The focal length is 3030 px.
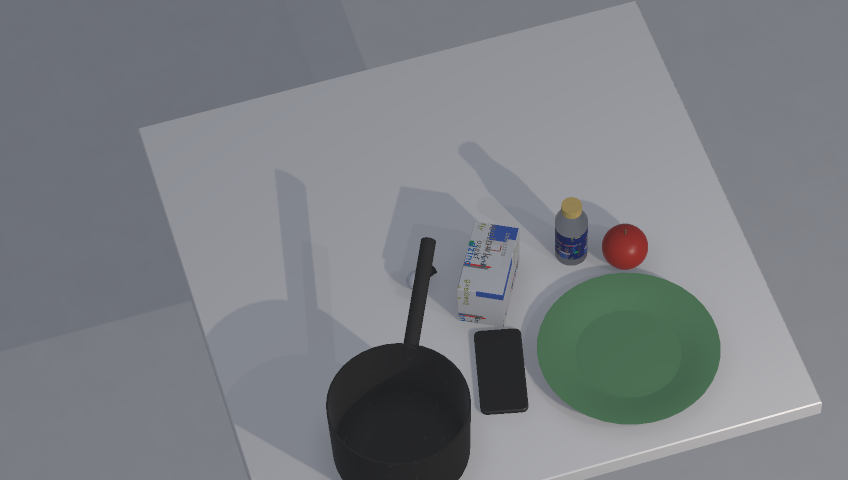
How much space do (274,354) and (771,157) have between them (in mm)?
1536

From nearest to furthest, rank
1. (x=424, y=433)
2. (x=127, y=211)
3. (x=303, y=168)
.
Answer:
(x=424, y=433)
(x=303, y=168)
(x=127, y=211)

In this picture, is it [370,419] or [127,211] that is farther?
[127,211]

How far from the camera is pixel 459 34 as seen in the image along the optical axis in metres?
5.791

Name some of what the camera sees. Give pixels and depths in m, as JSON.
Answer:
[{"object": "phone", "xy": [501, 371], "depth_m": 4.318}, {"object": "pot", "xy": [401, 404], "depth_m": 4.295}]

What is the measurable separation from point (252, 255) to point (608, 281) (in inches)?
20.75

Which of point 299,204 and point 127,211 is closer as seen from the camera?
point 299,204

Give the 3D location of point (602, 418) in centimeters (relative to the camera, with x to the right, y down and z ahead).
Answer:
(25.1, 25.1, 425.2)

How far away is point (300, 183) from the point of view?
14.892 feet

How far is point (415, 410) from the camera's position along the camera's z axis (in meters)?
4.288

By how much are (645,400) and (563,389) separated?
117mm

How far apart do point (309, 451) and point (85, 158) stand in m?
1.529

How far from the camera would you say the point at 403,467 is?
13.490 feet

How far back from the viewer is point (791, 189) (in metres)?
5.547

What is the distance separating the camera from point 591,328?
171.72 inches

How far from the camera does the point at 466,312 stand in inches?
171.70

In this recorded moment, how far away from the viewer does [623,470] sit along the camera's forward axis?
5201 mm

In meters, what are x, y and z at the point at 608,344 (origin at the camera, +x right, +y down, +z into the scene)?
(0.265, 0.150, 4.344)
